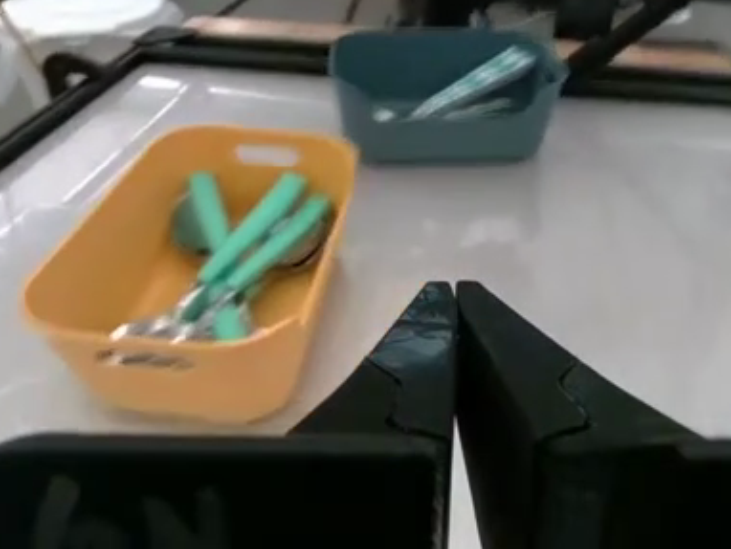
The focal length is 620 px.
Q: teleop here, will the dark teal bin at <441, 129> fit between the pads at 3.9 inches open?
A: No
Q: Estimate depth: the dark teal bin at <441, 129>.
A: About 0.538 meters
